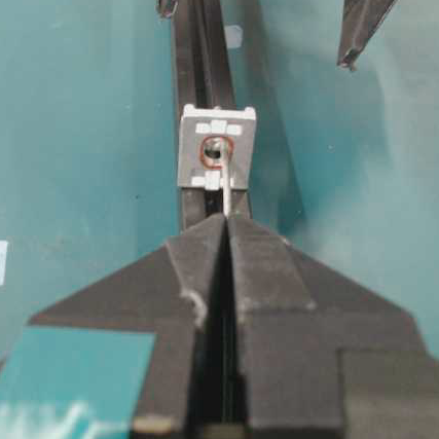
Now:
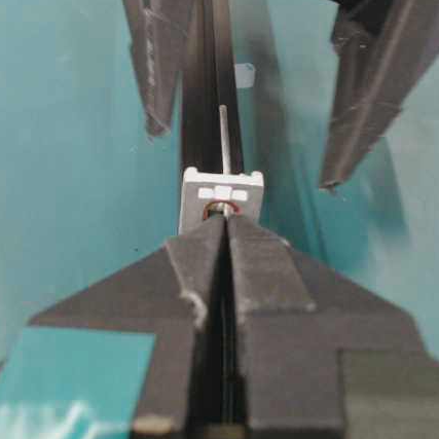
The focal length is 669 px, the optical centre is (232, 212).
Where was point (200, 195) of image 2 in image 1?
[198, 130]
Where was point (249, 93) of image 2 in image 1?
[238, 52]
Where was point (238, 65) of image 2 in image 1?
[226, 26]
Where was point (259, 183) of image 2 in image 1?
[252, 117]
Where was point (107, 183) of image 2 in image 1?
[106, 137]
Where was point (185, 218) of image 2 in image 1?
[184, 153]
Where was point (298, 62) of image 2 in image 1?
[284, 23]
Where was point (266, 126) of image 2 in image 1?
[255, 83]
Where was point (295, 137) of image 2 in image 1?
[283, 92]
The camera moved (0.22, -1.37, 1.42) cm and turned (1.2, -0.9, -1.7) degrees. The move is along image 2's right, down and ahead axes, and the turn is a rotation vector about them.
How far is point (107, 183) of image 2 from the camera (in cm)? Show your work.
Same point in image 1: (106, 137)
Lens distortion: small
With the camera's turn undone = (106, 137) rotated by (-1.2, 0.9, 1.7) degrees = (119, 148)
Parallax in y = 148 - 183 = -35 px
Pixels from centre = 148 - 212 = -64 px
Depth = (focal length * move down - pixels from centre * move ahead) / parallax = (669 * (-1.37) - (-64) * 1.42) / (-35) = (-916.53 - (-90.88)) / (-35) = -825.65 / (-35) = 23.6 cm
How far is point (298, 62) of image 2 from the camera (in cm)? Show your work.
Same point in image 1: (284, 23)
Lens distortion: small
With the camera's turn undone = (284, 23) rotated by (-1.2, 0.9, 1.7) degrees = (300, 40)
Parallax in y = 40 - 62 = -22 px
Pixels from centre = 40 - 212 = -172 px
Depth = (focal length * move down - pixels from centre * move ahead) / parallax = (669 * (-1.37) - (-172) * 1.42) / (-22) = (-916.53 - (-244.24)) / (-22) = -672.29 / (-22) = 30.6 cm
